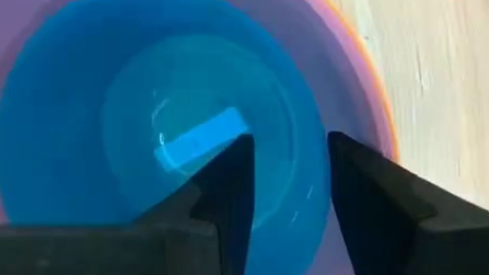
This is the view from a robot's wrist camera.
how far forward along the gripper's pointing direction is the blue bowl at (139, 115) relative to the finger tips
4.6 cm.
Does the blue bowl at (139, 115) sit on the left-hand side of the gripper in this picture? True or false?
True.
